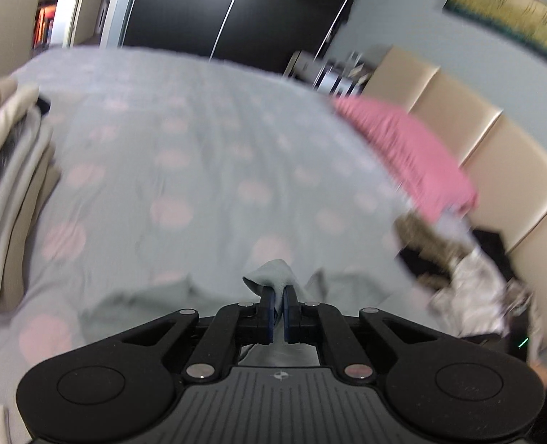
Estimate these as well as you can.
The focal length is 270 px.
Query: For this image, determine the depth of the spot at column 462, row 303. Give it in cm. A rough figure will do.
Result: 48 centimetres
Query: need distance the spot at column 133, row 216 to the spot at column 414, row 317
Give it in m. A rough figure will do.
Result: 0.54 metres
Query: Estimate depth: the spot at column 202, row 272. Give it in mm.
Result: 358 millimetres
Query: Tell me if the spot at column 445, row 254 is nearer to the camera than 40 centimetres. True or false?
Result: false
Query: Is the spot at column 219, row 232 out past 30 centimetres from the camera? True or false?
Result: true
